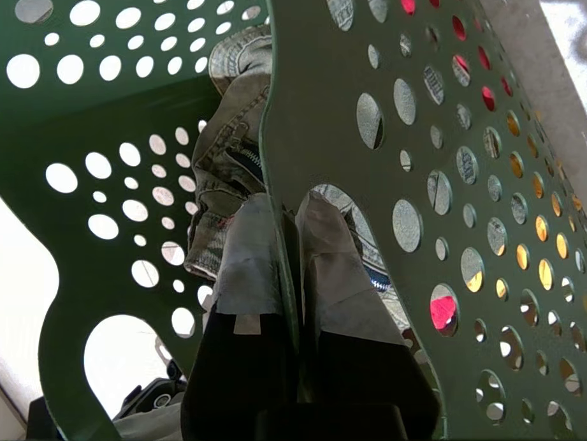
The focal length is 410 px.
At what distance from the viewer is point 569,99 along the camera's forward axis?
1.214ft

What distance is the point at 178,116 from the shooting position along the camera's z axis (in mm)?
273

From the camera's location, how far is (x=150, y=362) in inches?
34.70

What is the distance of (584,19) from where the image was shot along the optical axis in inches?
13.34

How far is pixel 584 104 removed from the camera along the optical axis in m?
0.368

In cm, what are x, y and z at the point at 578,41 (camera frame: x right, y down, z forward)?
(22.3, -14.1, 34.7)

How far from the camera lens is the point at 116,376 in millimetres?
982

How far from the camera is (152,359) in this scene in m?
0.872

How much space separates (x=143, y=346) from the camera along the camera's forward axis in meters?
0.869

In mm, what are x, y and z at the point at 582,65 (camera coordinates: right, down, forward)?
(231, -125, 354)

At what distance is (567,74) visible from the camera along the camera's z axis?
0.361 metres
